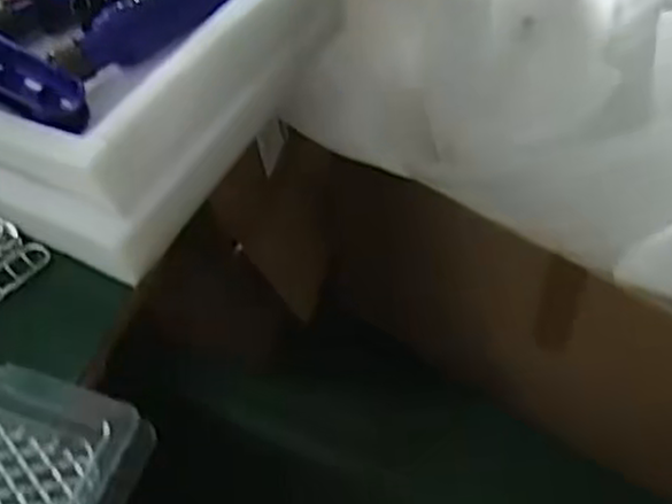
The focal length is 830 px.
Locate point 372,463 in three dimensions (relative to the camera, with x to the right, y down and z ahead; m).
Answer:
(0.053, 0.308, 1.218)

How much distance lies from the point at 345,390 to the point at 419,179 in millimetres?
348

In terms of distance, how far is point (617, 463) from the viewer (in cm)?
112.0

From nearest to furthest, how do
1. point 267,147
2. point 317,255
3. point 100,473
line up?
point 100,473
point 267,147
point 317,255

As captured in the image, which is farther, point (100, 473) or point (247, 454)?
point (247, 454)

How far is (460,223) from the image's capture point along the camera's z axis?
105.6cm

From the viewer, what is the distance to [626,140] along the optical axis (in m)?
1.055

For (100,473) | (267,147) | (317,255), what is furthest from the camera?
(317,255)

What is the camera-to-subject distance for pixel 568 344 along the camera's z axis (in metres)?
1.088

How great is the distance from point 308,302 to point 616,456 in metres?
0.461

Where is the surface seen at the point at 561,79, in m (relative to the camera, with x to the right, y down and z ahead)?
(0.333, -0.256, 1.240)

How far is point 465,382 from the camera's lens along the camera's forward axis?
1.210 meters

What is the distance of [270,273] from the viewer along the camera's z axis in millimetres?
1144

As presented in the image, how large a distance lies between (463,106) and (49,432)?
2.519ft

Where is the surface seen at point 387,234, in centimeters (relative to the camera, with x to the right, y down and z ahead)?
(6.9, -2.3, 111.4)

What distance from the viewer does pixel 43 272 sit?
527 mm

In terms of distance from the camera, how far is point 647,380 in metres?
1.046

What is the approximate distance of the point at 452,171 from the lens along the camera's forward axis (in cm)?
108.5

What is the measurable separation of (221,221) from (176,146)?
22.24 inches

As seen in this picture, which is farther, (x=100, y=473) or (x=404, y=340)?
(x=404, y=340)

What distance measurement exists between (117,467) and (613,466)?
0.870 m

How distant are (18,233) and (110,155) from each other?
0.364ft
